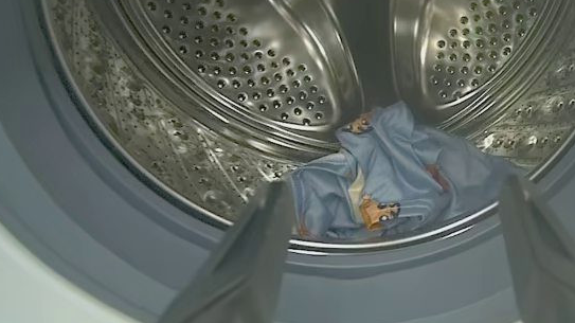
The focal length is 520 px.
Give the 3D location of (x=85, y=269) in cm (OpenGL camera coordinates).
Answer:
(-8.9, -4.7, -26.4)

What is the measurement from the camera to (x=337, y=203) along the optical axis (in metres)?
0.394

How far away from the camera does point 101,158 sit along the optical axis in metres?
0.306

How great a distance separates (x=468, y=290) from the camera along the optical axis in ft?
0.900

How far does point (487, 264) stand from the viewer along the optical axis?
28.4 cm

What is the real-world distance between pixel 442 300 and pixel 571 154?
4.24 inches

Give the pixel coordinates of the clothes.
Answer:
(411, 156)

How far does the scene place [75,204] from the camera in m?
0.260

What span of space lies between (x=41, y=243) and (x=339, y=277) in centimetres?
14.9

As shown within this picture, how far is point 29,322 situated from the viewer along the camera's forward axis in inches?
11.19

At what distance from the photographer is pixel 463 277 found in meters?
0.285

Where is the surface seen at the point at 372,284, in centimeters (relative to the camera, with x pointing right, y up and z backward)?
(4.9, -7.0, -30.4)

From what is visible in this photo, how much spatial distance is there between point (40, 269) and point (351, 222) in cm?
19.4

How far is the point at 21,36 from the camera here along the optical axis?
245mm

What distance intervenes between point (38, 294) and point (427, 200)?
0.760 ft
